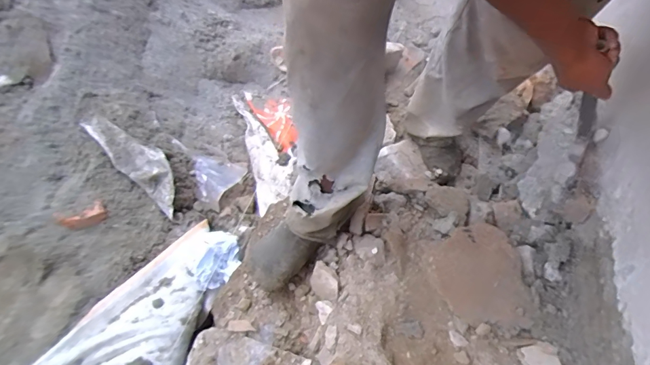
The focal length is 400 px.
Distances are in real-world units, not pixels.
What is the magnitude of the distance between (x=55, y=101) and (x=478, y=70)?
86.7cm

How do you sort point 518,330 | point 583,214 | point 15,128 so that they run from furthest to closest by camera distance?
point 15,128 > point 583,214 > point 518,330

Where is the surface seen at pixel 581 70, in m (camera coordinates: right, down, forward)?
(0.323, -0.140, 0.507)

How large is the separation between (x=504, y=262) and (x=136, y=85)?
86.2 cm

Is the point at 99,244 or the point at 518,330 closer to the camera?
the point at 518,330

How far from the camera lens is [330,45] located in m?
0.43

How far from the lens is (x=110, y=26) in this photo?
90.7 centimetres

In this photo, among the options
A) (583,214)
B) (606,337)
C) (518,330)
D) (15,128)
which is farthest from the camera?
(15,128)

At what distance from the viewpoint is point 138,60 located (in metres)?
0.95

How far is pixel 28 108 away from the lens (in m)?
0.86

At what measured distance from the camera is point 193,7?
3.413ft

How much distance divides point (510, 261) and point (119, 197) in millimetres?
756

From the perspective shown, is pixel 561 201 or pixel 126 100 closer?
pixel 561 201

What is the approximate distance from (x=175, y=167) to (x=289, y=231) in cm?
35.5

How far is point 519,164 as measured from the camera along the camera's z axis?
3.142 ft

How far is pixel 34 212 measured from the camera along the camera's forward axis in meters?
0.81

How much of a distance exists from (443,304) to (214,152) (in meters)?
0.61

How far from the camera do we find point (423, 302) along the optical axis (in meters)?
0.69

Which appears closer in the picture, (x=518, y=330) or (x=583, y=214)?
(x=518, y=330)

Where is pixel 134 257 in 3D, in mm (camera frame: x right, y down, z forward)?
(-365, 143, 770)

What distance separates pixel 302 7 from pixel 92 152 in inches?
25.36

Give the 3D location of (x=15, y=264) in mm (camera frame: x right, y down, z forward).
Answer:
(-588, 155, 765)

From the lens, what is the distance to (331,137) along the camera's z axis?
0.56 metres
